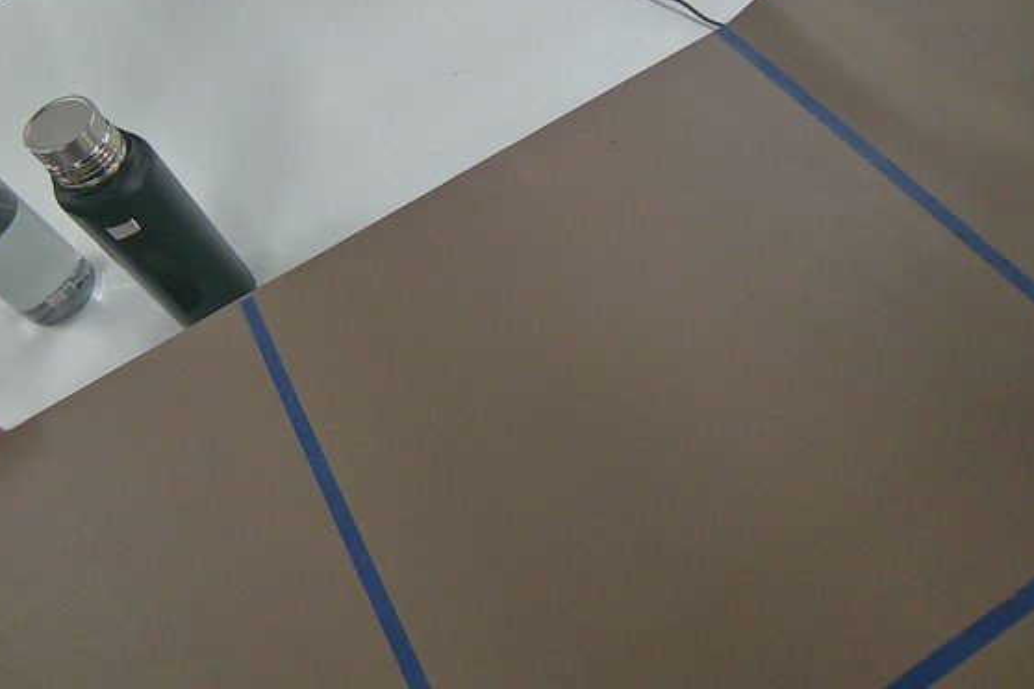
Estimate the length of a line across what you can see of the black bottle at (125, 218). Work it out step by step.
Physical span: about 6.7 cm
Endpoints: (100, 244), (171, 174)
Apparent span = sqrt((171 - 100)^2 + (244 - 174)^2) = 100 px
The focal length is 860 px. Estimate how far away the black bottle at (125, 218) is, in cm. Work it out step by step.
Distance = focal length * physical span / apparent span = 860 * 6.7 / 100 = 57.6 cm
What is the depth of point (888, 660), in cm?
40.6
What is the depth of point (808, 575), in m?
0.433
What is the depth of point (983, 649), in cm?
40.1
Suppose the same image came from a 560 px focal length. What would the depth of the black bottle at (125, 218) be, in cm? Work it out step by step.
Distance = focal length * physical span / apparent span = 560 * 6.7 / 100 = 37.5 cm
